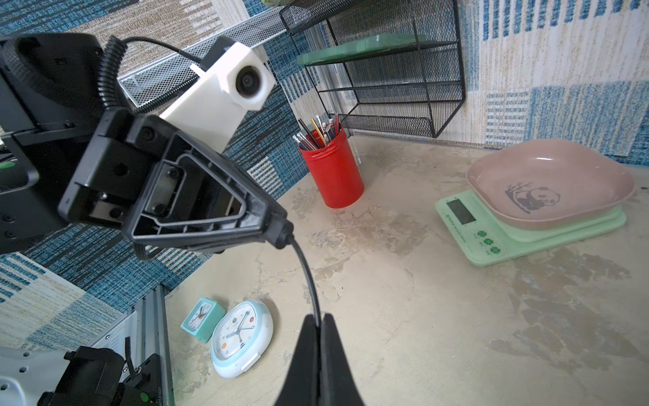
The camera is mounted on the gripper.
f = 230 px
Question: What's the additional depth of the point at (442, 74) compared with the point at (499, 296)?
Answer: about 20.2cm

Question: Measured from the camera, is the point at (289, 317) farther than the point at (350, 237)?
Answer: no

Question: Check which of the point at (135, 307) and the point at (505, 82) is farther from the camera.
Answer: the point at (135, 307)

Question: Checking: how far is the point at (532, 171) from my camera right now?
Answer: about 35.2cm

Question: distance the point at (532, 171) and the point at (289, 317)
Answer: about 44.7cm

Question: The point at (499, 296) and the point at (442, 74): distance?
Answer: about 42.3cm

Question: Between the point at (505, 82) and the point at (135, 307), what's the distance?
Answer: about 97.3cm

